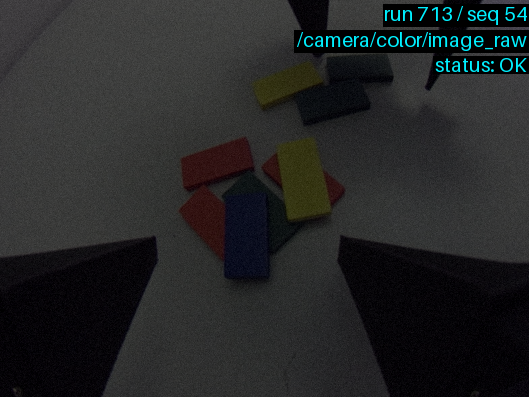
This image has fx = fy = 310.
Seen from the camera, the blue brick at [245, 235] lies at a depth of 14.4 centimetres.
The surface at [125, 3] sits 29.8 centimetres from the camera.
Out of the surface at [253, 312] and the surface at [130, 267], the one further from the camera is the surface at [253, 312].
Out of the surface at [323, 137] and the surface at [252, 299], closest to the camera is the surface at [252, 299].
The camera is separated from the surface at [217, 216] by 15.8 centimetres.
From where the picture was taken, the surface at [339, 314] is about 13.2 centimetres away.
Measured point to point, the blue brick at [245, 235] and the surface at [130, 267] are 6.4 centimetres apart.
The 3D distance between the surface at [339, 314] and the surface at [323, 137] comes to 9.5 centimetres.
